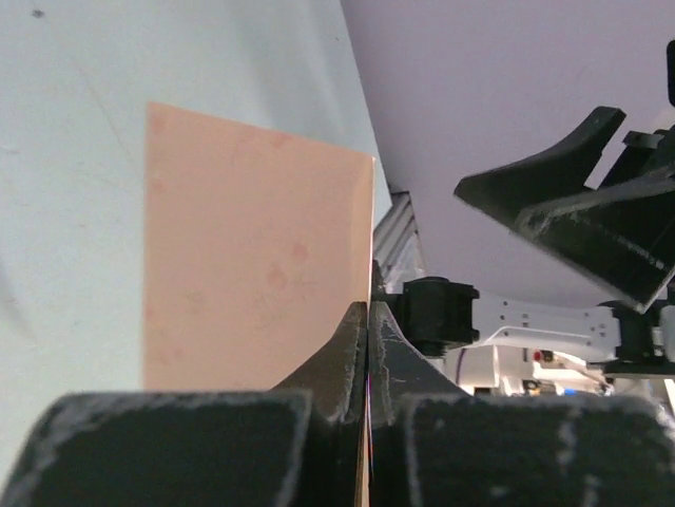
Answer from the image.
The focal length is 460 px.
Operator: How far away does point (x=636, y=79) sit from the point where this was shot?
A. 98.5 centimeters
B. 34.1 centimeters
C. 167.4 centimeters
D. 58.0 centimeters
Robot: D
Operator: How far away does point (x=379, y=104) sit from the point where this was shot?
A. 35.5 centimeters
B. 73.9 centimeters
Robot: B
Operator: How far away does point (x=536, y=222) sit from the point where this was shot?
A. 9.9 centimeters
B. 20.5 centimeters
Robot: B
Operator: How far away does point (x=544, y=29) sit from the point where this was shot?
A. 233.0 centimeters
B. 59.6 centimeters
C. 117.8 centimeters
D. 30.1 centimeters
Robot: B
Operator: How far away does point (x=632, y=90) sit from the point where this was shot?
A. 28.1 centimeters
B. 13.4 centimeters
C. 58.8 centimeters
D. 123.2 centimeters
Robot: C
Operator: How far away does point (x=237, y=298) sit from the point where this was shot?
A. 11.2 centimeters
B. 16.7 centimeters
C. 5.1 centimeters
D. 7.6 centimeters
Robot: B
